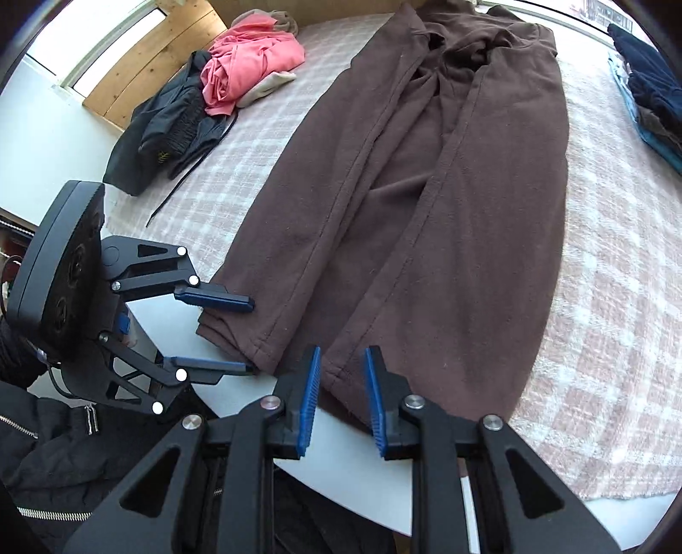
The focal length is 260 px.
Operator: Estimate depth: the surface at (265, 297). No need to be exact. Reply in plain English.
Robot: 0.19 m or so.
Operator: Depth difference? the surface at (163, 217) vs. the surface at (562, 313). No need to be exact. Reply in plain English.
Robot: by 0.21 m
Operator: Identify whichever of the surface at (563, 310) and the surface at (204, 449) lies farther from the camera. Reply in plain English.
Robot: It would be the surface at (563, 310).
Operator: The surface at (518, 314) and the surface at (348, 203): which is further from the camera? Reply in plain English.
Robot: The surface at (348, 203), by depth.
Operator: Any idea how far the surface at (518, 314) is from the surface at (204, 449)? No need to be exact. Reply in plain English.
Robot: Close to 0.17 m.
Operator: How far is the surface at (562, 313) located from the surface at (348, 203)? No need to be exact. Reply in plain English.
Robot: I'd say 0.18 m.
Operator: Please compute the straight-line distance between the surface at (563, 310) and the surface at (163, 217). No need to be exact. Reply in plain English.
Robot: Just about 0.52 m.
